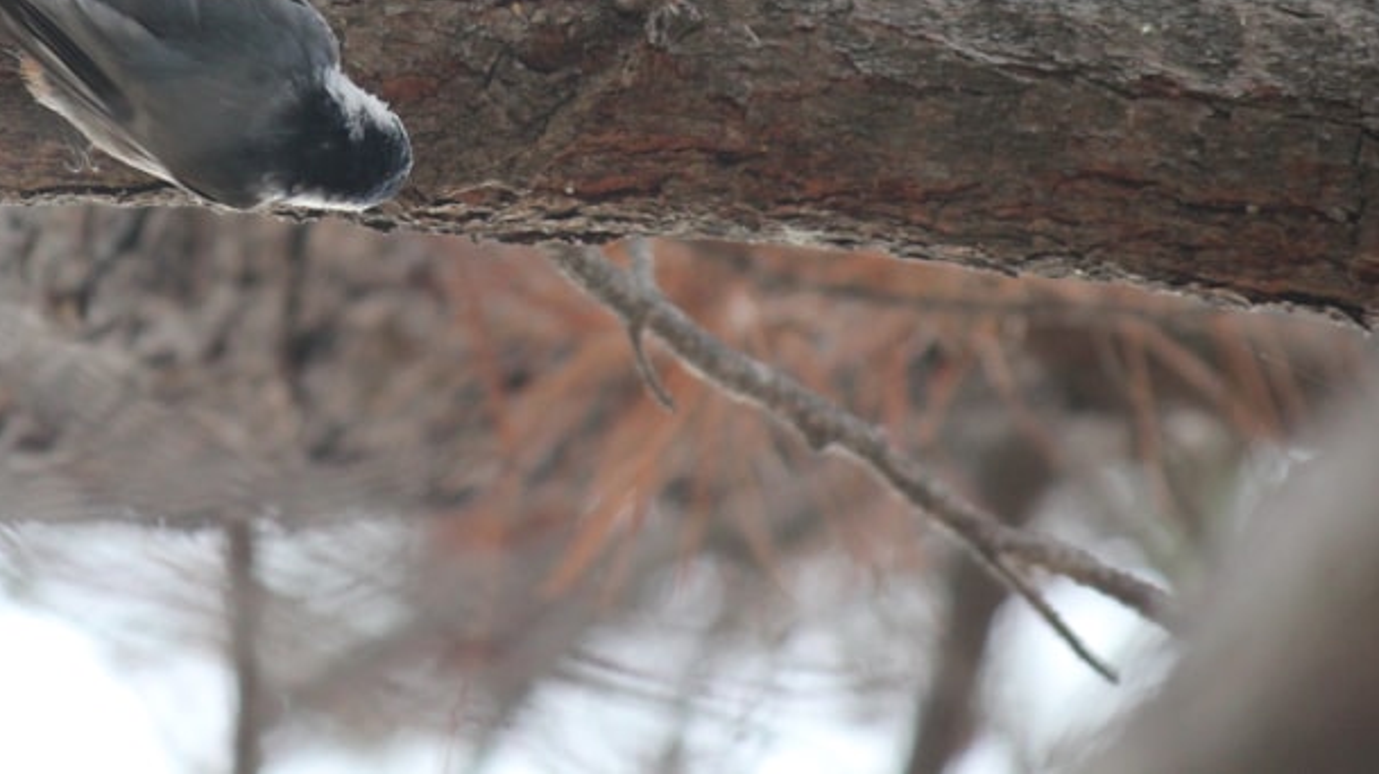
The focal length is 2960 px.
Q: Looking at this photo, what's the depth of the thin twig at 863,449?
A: 64.0 centimetres
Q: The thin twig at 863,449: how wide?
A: 0.8 centimetres
